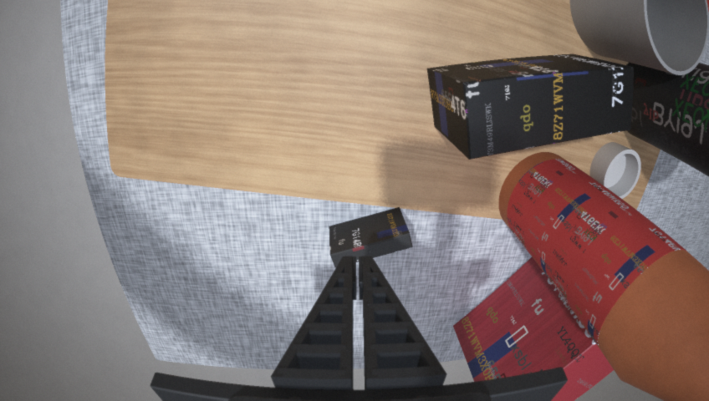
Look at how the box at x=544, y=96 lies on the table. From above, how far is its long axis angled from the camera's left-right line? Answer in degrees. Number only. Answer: 11
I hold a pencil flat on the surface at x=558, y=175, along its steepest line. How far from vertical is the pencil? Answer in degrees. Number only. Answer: 0
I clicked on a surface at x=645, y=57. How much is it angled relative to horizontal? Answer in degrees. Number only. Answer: 90
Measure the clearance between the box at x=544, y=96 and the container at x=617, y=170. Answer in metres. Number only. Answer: 0.05
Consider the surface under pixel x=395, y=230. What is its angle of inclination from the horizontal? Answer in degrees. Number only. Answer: 90
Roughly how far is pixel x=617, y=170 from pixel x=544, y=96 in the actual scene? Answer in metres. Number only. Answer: 0.16
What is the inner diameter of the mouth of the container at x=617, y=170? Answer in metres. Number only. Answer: 0.04
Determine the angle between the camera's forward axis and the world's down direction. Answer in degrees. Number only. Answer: 27
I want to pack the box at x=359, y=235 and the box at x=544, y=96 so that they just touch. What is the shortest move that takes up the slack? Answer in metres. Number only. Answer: 0.06
